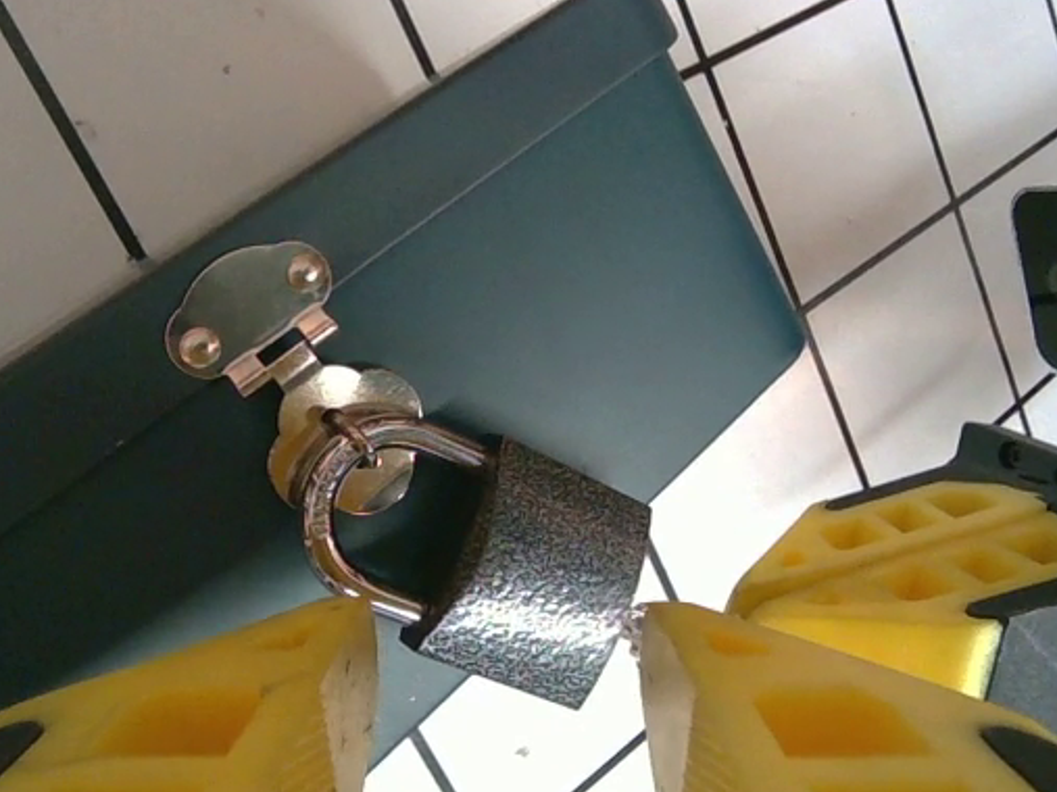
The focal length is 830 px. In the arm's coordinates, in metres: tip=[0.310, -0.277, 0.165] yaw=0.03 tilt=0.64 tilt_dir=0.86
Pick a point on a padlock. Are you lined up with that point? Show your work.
Padlock: pixel (526, 565)
Where the gripper would land if lowered vertically: (443, 594)
Gap right in the picture ≈ 0.011 m
Gap up in the picture ≈ 0.004 m
Picture right, in the arm's axes = (cos(yaw), sin(yaw)) = (cos(0.03), sin(0.03)) = (1.000, 0.030)
Picture up, in the arm's axes = (-sin(yaw), cos(yaw)) = (-0.030, 1.000)
Move = gap right · picture right + gap up · picture up = 0.011 · (1.000, 0.030) + 0.004 · (-0.030, 1.000) = (0.011, 0.004) m
New position = tip + move = (0.310, -0.277) + (0.011, 0.004) = (0.321, -0.273) m
Distance to move = √(0.011² + 0.004²) = 0.012 m
Lined up (within 0.02 m)? 0.012 < 0.02, so yes
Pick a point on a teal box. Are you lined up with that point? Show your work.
Teal box: pixel (522, 234)
Where the gripper would land if lowered vertically: (443, 594)
Gap right in the picture ≈ 0.017 m
Gap up in the picture ≈ 0.051 m
Picture right, in the arm's axes = (cos(yaw), sin(yaw)) = (cos(0.03), sin(0.03)) = (1.000, 0.030)
Picture up, in the arm's axes = (-sin(yaw), cos(yaw)) = (-0.030, 1.000)
Move = gap right · picture right + gap up · picture up = 0.017 · (1.000, 0.030) + 0.051 · (-0.030, 1.000) = (0.015, 0.052) m
New position = tip + move = (0.310, -0.277) + (0.015, 0.052) = (0.325, -0.225) m
Distance to move = √(0.015² + 0.052²) = 0.054 m
Lined up (within 0.02 m)? 0.054 ≥ 0.02, so no
